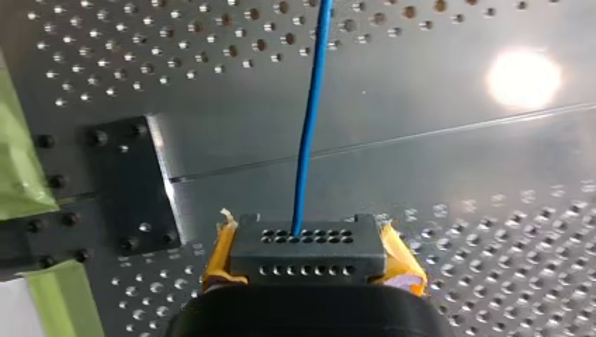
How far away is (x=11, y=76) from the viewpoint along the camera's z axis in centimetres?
30.3

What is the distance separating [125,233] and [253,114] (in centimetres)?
13.3

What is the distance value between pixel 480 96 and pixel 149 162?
0.233 m

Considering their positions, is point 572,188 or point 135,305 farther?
point 135,305

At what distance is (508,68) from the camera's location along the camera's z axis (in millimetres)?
278

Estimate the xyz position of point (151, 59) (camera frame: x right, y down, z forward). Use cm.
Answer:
(-10.3, -8.3, 29.3)

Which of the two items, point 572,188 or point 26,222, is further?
point 26,222

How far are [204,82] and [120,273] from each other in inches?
6.37

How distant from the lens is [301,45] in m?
0.284

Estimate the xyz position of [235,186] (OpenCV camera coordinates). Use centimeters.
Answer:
(-4.7, 0.4, 30.8)

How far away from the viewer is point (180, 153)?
1.004 feet

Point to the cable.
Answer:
(309, 118)

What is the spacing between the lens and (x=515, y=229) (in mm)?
299

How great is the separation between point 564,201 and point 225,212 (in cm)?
23.5

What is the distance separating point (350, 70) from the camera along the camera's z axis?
28.6 centimetres

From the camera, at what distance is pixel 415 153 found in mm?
294

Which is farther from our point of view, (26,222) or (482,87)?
(26,222)

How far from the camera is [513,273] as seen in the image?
0.305 metres
